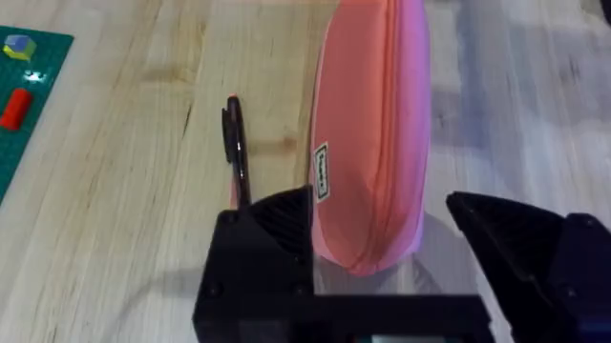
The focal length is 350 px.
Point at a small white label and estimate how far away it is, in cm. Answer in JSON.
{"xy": [321, 153], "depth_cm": 23.5}
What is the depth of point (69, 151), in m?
0.27
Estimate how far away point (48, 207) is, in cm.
25.5
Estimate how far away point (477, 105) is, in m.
0.30
